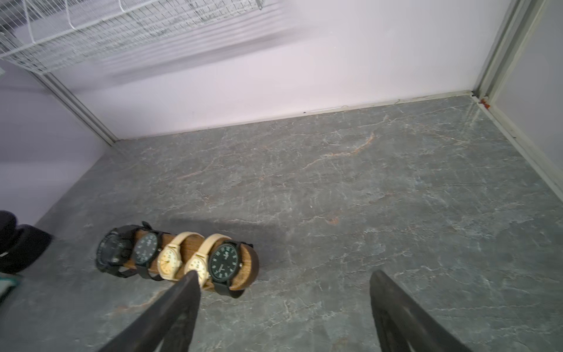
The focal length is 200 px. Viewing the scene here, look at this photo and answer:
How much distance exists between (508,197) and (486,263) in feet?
0.379

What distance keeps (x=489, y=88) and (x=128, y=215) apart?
88.7cm

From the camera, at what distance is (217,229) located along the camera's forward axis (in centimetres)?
37.6

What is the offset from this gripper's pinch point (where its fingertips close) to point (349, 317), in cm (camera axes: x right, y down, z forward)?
(8.3, 12.0, 15.2)

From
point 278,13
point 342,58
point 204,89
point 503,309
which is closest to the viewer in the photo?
point 503,309

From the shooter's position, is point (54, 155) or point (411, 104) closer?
point (411, 104)

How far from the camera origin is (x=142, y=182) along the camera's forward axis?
53.2cm

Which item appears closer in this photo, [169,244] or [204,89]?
[169,244]

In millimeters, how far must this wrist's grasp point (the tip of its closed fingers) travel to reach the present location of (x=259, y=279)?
233

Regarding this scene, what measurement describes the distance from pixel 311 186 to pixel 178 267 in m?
0.251

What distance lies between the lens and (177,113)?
63.3 centimetres

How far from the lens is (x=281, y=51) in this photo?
0.468 m

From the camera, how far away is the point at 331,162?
42.0 cm

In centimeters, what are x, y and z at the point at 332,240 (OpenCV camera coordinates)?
(7.8, 10.2, 31.3)

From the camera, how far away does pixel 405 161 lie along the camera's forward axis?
376 millimetres

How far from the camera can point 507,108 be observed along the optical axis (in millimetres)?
401

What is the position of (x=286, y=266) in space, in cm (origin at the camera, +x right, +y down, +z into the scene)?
(0.6, 13.6, 30.4)

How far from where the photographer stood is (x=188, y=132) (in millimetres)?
651

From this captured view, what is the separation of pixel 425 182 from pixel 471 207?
2.61 inches

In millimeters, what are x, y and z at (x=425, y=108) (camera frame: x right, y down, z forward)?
(329, -135, 456)

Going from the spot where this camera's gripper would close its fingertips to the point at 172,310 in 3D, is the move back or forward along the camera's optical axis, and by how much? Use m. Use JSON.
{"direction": "back", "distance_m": 0.019}

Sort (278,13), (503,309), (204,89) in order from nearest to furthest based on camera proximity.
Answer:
(503,309) → (278,13) → (204,89)

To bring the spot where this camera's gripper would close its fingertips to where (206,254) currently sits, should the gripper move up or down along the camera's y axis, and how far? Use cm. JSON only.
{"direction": "down", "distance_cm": 4.7}

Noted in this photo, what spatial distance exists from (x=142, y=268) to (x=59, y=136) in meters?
0.668

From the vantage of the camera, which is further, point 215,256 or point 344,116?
point 344,116

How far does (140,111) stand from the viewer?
65.5 cm

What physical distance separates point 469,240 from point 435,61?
366mm
